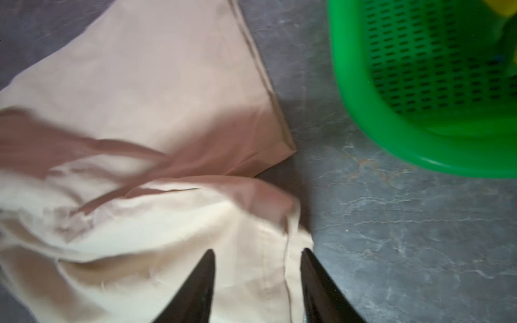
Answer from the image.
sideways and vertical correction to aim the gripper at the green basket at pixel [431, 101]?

Right: 165 mm, then up: 55 mm.

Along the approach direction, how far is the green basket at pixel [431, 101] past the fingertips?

107 mm.

